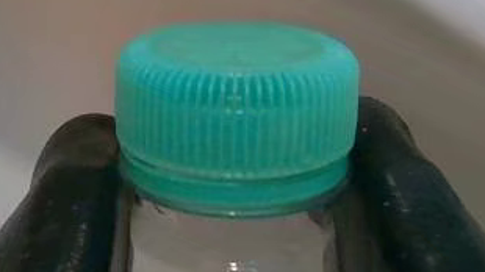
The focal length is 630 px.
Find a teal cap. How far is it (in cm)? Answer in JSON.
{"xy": [238, 113], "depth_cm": 6.7}
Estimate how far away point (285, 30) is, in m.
0.084
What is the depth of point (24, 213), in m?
0.069
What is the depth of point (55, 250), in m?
0.063
